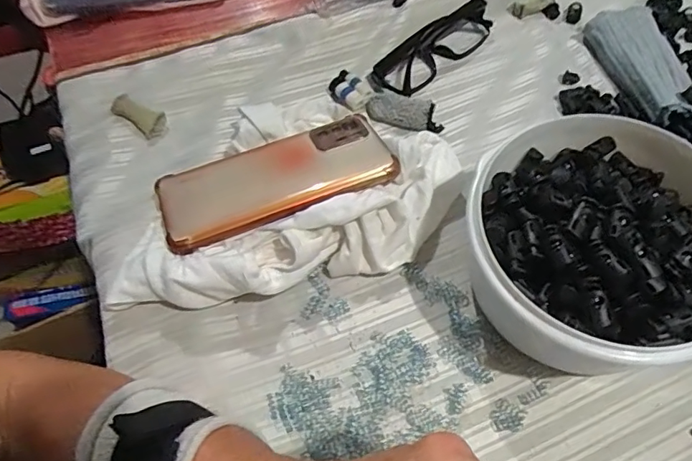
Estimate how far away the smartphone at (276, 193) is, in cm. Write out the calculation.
Edge pixels: (162, 221), (387, 146)
Real size across the view ~ 16.8 cm
Apparent size = sqrt((387 - 162)**2 + (221 - 146)**2) = 237 px
Focal length ~ 490 px
Distance from the camera = focal length * real size / apparent size = 490 * 16.8 / 237 = 34.7 cm
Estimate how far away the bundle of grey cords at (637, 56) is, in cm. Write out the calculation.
Edge pixels: (606, 10), (670, 108)
Real size across the view ~ 10.2 cm
Apparent size = sqrt((670 - 606)**2 + (108 - 10)**2) = 117 px
Distance from the camera = focal length * real size / apparent size = 490 * 10.2 / 117 = 42.7 cm
